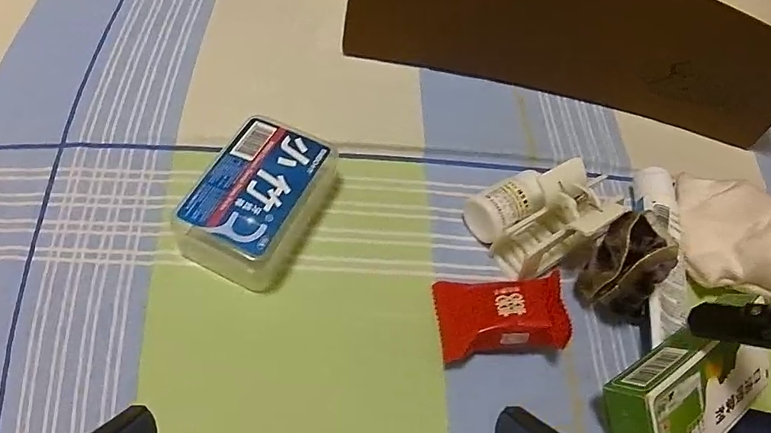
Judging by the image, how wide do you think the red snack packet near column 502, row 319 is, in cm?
About 3.6 centimeters, judging by the image.
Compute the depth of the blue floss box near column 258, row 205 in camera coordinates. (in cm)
27.2 centimeters from the camera.
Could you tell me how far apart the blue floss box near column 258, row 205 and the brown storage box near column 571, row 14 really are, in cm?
Around 22.0 centimeters, point to point.
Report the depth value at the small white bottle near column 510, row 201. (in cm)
It's about 29.2 centimeters away.
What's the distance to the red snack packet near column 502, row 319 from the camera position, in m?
0.261 meters from the camera.
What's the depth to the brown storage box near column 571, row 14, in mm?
Maybe 295 millimeters.
